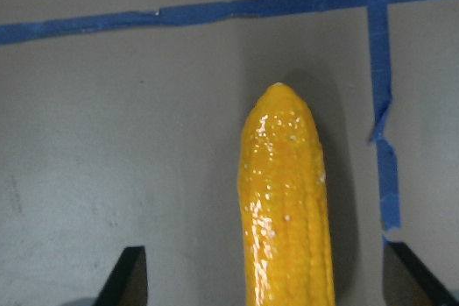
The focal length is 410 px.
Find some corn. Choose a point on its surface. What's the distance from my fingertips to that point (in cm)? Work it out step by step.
Where the fingertips would meet: pixel (262, 255), depth ~ 16.0 cm
Corn: pixel (281, 176), depth ~ 17.3 cm
Ahead = object depth - fingertip depth = 17.3 - 16.0 = 1.3 cm
Right of the fingertips ~ 0.9 cm
Down from the fingertips ~ -2.9 cm
Total distance = sqrt(ahead**2 + right**2 + down**2) = sqrt(1.3**2 + 0.9**2 + (-2.9)**2) = 3.3 cm
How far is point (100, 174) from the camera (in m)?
0.210
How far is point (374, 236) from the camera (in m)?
0.214
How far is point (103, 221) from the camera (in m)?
0.213
